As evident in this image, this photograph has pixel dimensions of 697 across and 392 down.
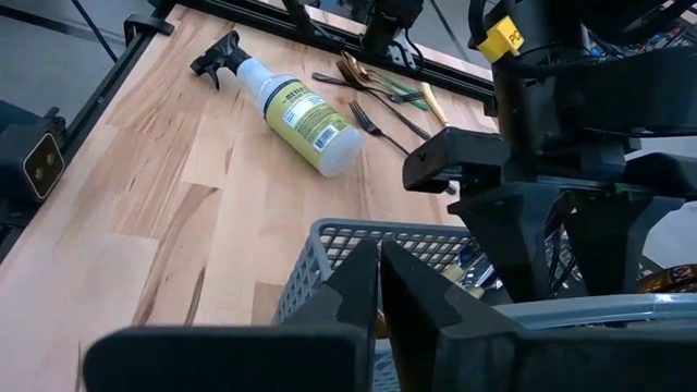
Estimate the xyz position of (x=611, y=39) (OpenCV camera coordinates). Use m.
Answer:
(0.154, -0.090, 0.204)

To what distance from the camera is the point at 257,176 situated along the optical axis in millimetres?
400

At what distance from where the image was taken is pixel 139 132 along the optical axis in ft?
1.251

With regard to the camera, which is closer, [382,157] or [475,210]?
[475,210]

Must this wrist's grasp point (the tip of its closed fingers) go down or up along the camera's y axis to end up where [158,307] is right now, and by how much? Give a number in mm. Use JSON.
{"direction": "down", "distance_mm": 70}

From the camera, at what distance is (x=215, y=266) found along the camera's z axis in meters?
0.315

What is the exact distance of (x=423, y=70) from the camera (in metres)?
0.714

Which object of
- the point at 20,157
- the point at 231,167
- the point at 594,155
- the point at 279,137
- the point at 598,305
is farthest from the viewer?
the point at 279,137

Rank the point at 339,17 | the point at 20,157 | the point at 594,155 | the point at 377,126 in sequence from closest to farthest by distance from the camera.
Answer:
the point at 594,155
the point at 20,157
the point at 377,126
the point at 339,17

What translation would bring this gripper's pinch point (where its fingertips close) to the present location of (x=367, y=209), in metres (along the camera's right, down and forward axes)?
(0.014, 0.000, 0.321)

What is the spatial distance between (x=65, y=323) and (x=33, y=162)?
12.7 centimetres

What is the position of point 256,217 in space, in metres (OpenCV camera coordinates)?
(-0.093, 0.023, 0.364)

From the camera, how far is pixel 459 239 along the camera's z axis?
0.870ft

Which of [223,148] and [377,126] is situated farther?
[377,126]

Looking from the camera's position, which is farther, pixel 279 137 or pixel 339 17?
pixel 339 17

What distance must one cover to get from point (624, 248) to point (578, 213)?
34mm

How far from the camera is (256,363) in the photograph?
3.4 centimetres

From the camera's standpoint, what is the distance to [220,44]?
0.472m

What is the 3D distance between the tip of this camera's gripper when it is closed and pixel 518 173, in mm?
120

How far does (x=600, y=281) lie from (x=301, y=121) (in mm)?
315

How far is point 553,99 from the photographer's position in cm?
20.3

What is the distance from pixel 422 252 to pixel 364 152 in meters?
0.256

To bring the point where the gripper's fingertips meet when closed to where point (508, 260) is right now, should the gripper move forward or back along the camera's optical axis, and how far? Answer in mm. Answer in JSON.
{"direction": "forward", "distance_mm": 88}

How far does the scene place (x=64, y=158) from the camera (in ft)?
1.076

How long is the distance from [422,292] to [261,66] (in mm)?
441

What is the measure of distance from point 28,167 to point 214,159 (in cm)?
15.8

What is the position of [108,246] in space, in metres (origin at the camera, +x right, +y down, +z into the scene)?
(-0.199, 0.043, 0.292)
